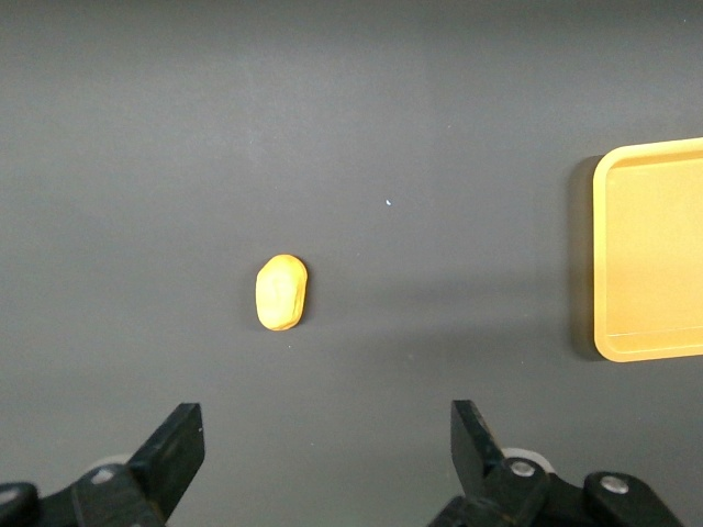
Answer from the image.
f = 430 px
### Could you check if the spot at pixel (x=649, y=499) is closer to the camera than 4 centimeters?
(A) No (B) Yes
(A) No

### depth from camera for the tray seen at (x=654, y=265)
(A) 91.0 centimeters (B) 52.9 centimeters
(B) 52.9 centimeters

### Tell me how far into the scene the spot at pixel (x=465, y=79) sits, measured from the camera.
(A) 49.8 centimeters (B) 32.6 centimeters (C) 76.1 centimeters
(A) 49.8 centimeters

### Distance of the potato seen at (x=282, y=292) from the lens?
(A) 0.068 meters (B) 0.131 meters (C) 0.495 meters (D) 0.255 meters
(C) 0.495 meters

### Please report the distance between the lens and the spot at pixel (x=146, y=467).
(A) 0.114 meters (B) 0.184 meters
(A) 0.114 meters

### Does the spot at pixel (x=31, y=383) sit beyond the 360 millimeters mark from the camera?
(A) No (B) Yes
(B) Yes

